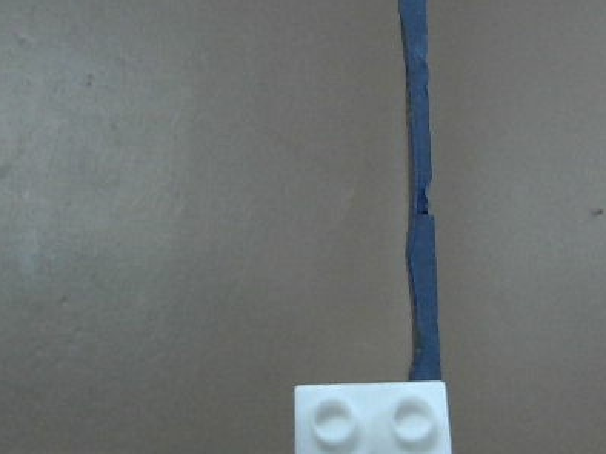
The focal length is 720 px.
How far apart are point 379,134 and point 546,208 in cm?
5.8

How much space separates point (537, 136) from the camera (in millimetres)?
238

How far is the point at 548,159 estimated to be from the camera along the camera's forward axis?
0.235 meters

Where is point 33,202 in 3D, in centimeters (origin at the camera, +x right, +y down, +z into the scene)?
(-7.8, -0.7, 20.9)

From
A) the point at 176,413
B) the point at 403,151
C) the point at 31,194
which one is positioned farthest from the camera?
the point at 403,151

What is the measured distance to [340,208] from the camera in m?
0.219

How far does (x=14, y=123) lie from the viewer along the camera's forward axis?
0.716 ft

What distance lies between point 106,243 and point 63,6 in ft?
0.280

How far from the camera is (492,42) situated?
0.252 meters

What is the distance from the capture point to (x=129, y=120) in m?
0.223

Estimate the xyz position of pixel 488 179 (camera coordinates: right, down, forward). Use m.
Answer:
(0.059, -0.015, 0.229)

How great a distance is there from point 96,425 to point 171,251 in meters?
0.052

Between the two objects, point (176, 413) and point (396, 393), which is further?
point (176, 413)

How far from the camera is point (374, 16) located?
25.1cm

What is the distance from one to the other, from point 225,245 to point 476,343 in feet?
0.258

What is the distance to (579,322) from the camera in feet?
0.696

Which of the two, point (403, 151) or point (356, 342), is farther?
point (403, 151)

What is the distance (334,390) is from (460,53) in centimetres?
14.6

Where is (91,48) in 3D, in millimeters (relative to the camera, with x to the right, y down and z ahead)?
(-67, -57, 232)

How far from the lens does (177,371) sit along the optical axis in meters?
0.193

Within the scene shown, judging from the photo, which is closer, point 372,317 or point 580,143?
point 372,317

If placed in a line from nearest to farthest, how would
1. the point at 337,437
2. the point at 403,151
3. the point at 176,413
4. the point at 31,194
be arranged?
the point at 337,437 → the point at 176,413 → the point at 31,194 → the point at 403,151

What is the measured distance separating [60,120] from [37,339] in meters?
0.068
